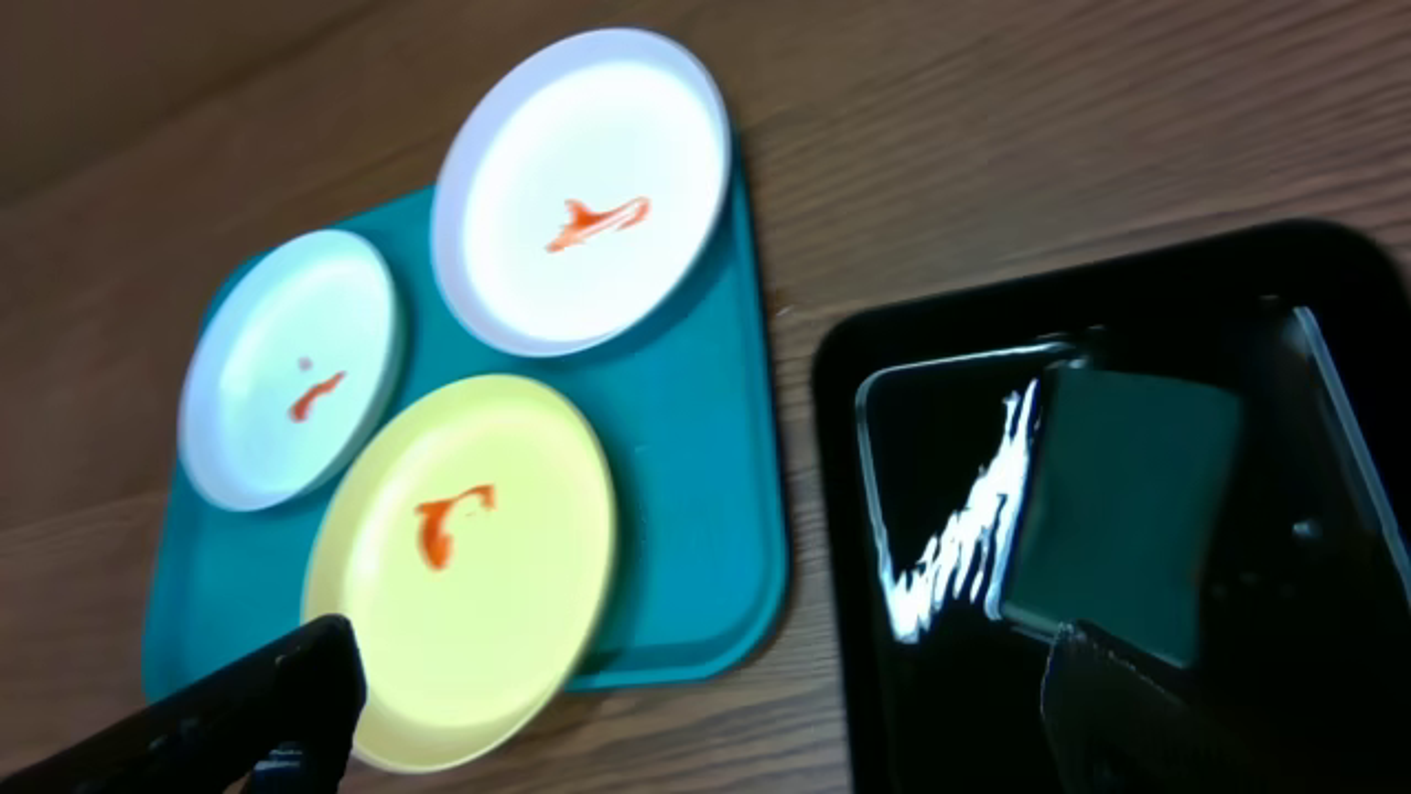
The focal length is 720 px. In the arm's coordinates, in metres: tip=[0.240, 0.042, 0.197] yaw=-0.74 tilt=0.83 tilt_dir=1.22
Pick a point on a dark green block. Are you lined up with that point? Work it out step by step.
Dark green block: pixel (1125, 519)
Where the gripper would land if it went straight down: (904, 643)
Error right in the picture ~ 0.078 m
Error up in the picture ~ 0.039 m
Picture right, in the arm's axes = (cos(yaw), sin(yaw)) = (cos(-0.74), sin(-0.74)) = (0.738, -0.674)
Picture up, in the arm's axes = (-sin(yaw), cos(yaw)) = (0.674, 0.738)
Move = error right * picture right + error up * picture up = 0.078 * (0.738, -0.674) + 0.039 * (0.674, 0.738) = (0.084, -0.024) m
Target = tip + move = (0.240, 0.042) + (0.084, -0.024) = (0.324, 0.018) m
Distance to move = sqrt(0.084**2 + (-0.024)**2) = 0.087 m
Lined up (within 0.02 m)? 0.087 >= 0.02, so no
